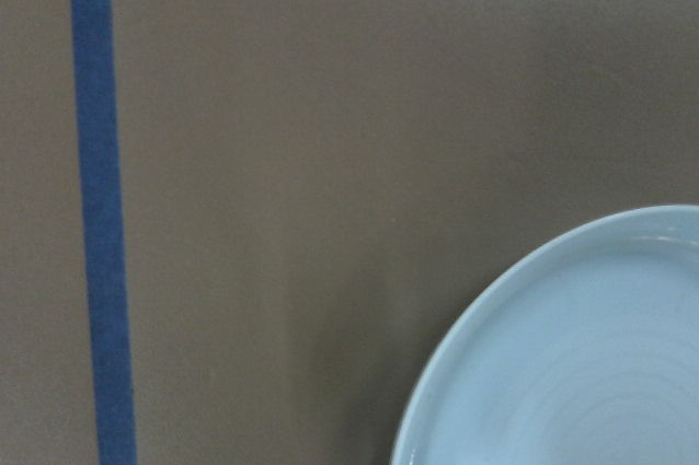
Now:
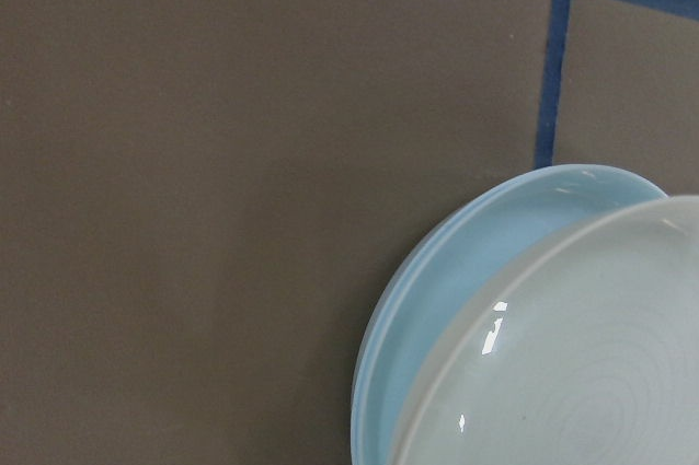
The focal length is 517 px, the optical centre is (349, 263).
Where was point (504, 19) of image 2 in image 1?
out of view
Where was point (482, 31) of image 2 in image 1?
out of view
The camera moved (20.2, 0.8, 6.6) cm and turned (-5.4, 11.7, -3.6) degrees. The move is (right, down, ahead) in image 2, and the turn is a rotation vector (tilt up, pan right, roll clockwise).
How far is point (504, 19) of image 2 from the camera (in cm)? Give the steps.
In image 1: out of view, so can't triangulate
Depth ≈ 19.6 cm
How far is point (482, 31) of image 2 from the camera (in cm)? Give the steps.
In image 1: out of view, so can't triangulate
Depth ≈ 19.3 cm
